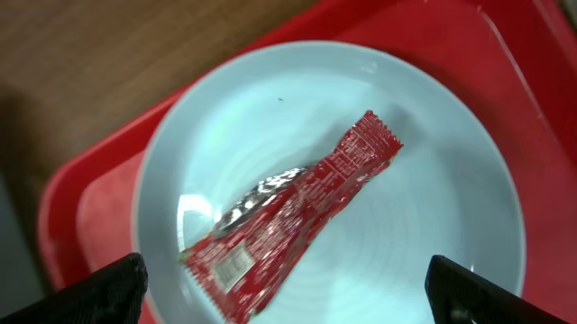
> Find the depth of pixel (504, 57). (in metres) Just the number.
0.134
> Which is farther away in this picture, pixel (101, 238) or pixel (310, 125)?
pixel (101, 238)
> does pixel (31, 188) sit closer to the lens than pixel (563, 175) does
No
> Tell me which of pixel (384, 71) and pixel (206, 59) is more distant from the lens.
pixel (206, 59)
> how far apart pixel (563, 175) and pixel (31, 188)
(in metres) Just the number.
0.325
